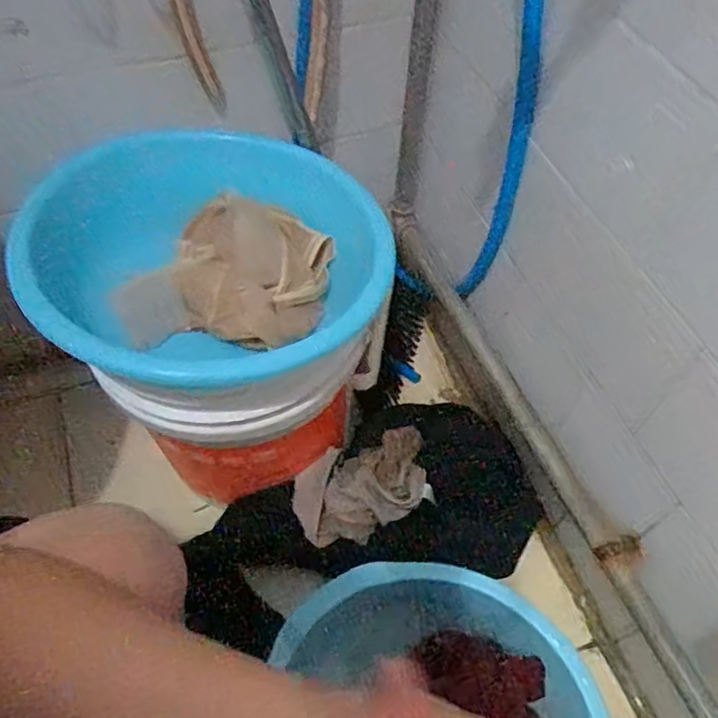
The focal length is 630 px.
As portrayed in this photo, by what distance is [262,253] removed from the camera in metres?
0.674

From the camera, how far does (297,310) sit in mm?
672

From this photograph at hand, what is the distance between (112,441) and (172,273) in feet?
1.389

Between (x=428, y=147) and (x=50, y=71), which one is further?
(x=428, y=147)

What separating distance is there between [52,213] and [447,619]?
0.595 metres

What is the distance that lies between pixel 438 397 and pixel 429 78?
0.463 m

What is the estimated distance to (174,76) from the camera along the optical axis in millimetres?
779

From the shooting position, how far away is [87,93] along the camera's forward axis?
0.760 meters

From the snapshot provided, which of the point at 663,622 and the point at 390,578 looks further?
the point at 390,578

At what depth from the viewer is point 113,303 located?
2.020 ft

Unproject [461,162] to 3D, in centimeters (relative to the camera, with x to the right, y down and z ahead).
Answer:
(14.2, -27.1, 87.1)

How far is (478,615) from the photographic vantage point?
673 millimetres

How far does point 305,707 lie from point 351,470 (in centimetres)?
50.3

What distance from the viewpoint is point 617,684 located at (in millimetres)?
778

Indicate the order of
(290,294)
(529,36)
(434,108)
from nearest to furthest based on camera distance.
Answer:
(529,36), (290,294), (434,108)

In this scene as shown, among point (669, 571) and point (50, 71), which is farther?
point (50, 71)

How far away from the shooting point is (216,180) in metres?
0.727

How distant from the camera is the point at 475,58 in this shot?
2.482 feet

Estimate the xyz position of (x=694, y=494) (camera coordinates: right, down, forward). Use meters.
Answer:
(0.300, 0.121, 0.566)

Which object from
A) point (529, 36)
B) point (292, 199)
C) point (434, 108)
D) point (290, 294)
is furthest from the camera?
point (434, 108)

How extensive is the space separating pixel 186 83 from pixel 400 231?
35.5 centimetres

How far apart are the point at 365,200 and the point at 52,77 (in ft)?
1.278

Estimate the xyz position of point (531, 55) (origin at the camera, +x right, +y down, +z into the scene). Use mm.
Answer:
(160, -281, 585)
